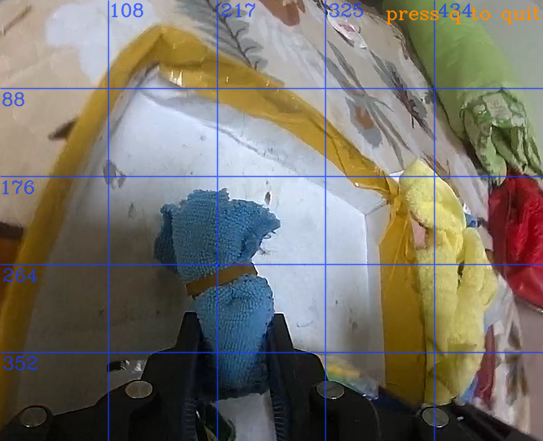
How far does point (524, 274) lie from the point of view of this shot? 47.0 cm
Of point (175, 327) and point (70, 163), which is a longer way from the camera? point (175, 327)
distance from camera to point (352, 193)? 22.5 cm
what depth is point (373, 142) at 32.2 cm
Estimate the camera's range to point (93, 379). 10.2 cm
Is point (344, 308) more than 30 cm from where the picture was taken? no
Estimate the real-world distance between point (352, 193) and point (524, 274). 46.0 cm
